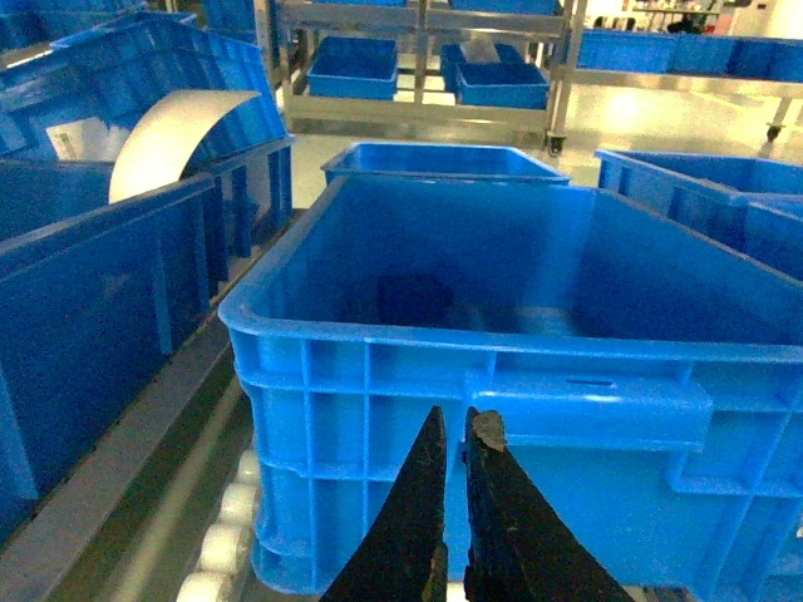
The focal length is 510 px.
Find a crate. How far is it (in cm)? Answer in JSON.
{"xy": [442, 162], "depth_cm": 101.0}
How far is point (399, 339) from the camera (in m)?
0.206
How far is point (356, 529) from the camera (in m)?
0.263
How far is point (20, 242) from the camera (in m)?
0.290
